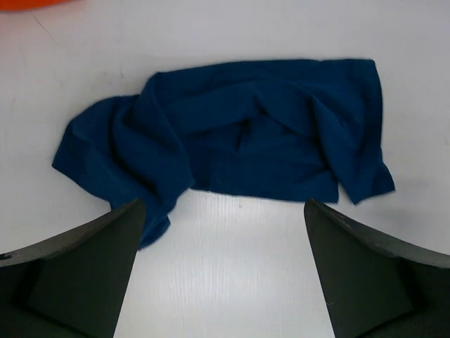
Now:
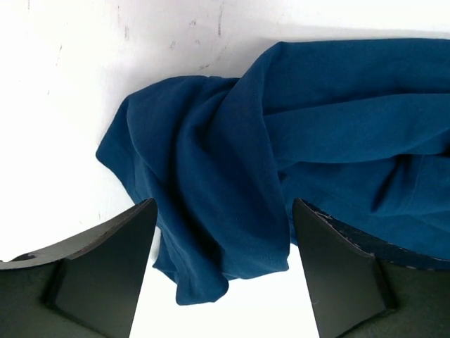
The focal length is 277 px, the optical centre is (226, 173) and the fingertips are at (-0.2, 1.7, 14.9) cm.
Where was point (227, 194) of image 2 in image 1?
[150, 144]
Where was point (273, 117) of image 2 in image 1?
[165, 106]
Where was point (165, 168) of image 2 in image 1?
[108, 146]
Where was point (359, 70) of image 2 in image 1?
[203, 79]
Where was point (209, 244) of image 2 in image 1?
[148, 183]
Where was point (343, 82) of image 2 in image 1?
[197, 85]
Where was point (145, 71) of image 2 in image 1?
[78, 105]
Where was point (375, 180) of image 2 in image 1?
[233, 137]
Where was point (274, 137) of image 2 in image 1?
[169, 117]
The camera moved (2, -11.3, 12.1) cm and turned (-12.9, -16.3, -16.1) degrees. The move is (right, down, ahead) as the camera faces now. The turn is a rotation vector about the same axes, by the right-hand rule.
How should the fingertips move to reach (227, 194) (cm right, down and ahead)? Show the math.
Same point in image 1: (150, 144)
Lens distortion: small
With the camera's turn undone = (150, 144) rotated by (12.9, 16.3, 16.1) degrees = (248, 71)
Disparity in y = 71 - 194 = -123 px
Pixels from centre = 71 - 173 = -102 px
Depth = (focal length * move down - pixels from centre * move ahead) / disparity = (277 * (-11.3) - (-102) * 12.1) / (-123) = (-3130.1 - (-1234.2)) / (-123) = -1895.9 / (-123) = 15.4 cm
Right of the camera = (x - centre x) * depth / focal length = (227 - 226) * 15.4 / 277 = 0.1 cm
Down from the camera = (y - centre y) * depth / focal length = (194 - 173) * 15.4 / 277 = 1.2 cm
Offset = (right, down, depth) - fingertips = (0.1, 1.2, 15.4) - (-0.2, 1.7, 14.9) = (0.3, -0.5, 0.5) cm
If I closed now, would that point be between the fingertips? maybe
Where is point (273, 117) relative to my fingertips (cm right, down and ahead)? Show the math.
Same point in image 1: (165, 106)
Lens distortion: small
With the camera's turn undone = (165, 106) rotated by (12.9, 16.3, 16.1) degrees = (274, 32)
Disparity in y = 32 - 117 = -85 px
Pixels from centre = 32 - 173 = -141 px
Depth = (focal length * move down - pixels from centre * move ahead) / disparity = (277 * (-11.3) - (-141) * 12.1) / (-85) = (-3130.1 - (-1706.1)) / (-85) = -1424 / (-85) = 16.8 cm
Right of the camera = (x - centre x) * depth / focal length = (273 - 226) * 16.8 / 277 = 2.9 cm
Down from the camera = (y - centre y) * depth / focal length = (117 - 173) * 16.8 / 277 = -3.4 cm
Offset = (right, down, depth) - fingertips = (2.9, -3.4, 16.8) - (-0.2, 1.7, 14.9) = (3.1, -5.1, 1.9) cm
If I closed now, would that point be between the fingertips? no
